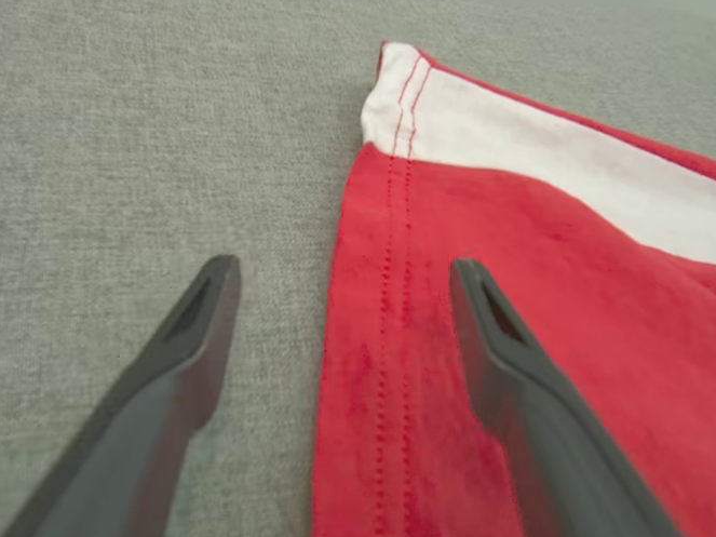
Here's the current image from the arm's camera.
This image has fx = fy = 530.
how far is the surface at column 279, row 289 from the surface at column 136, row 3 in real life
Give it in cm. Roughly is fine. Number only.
12
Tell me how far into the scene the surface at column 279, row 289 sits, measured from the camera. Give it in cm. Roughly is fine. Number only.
13
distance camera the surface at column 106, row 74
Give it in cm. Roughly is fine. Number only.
15
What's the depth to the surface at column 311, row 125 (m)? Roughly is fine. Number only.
0.16
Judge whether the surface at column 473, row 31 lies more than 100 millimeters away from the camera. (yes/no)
Yes.
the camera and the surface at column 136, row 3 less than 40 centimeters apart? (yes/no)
Yes.
